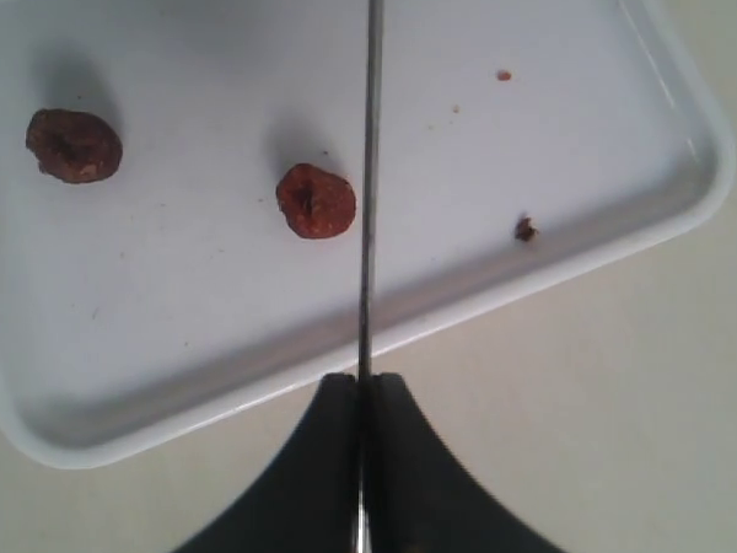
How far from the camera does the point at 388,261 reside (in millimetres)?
208

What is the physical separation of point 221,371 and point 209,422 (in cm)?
1.7

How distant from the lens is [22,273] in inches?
8.17

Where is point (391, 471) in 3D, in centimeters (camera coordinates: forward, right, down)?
(8.3, 0.3, 2.6)

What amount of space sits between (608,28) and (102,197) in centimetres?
19.3

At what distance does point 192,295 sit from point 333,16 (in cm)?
11.5

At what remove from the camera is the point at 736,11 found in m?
0.230

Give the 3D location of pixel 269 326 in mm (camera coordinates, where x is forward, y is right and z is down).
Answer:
(205, -33, 17)

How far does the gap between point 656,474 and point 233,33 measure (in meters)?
0.211

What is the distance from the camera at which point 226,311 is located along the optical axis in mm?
206

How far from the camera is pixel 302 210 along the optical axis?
7.63 inches

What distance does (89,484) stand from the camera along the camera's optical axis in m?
0.199

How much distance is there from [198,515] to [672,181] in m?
0.195

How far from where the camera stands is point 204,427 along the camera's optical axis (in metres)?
0.202

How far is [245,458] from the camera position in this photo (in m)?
0.201

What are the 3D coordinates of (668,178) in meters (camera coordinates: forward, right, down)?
(0.213, 0.105, -0.034)

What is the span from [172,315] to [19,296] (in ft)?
0.172

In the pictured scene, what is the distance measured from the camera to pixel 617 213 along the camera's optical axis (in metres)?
0.211
